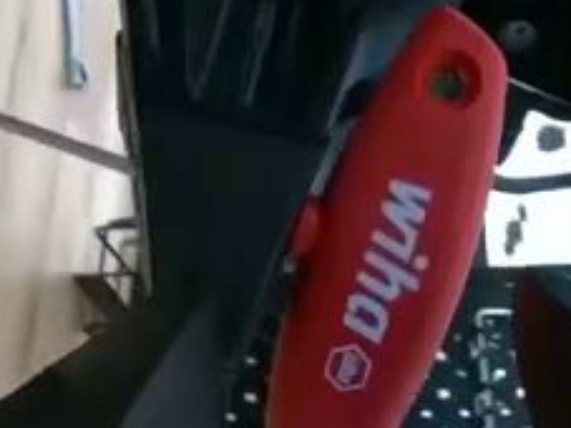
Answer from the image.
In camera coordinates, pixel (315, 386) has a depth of 125 millimeters.
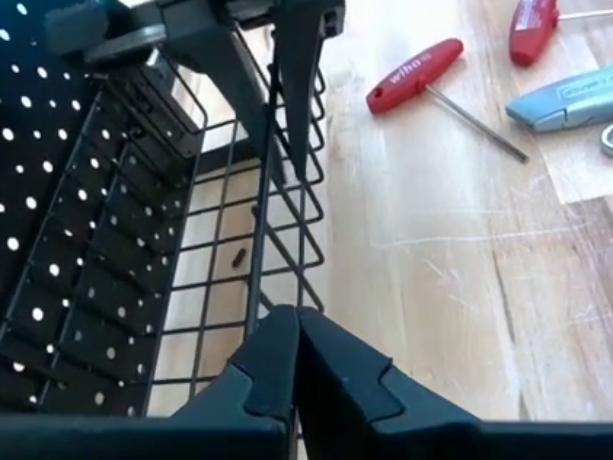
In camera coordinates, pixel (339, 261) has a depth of 306 millimeters.
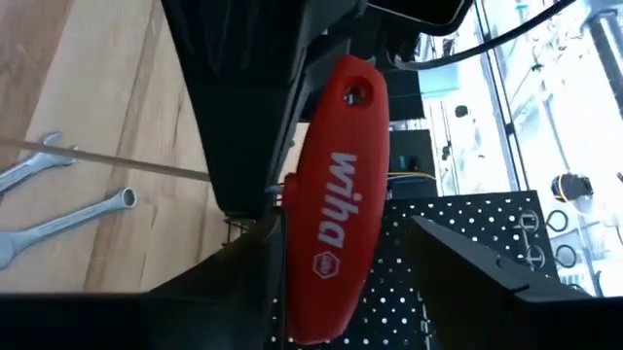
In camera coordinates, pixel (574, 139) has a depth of 3109 millimeters.
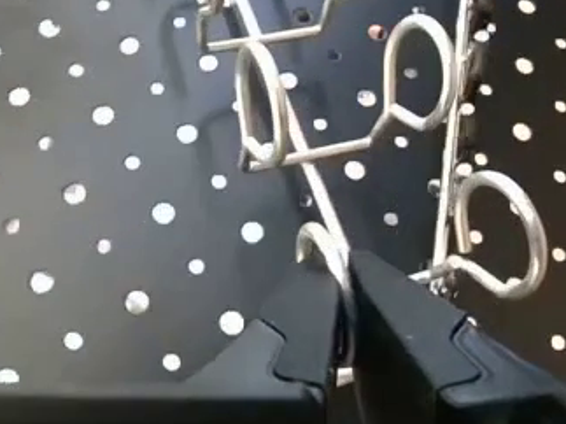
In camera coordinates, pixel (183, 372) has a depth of 158 millimeters.
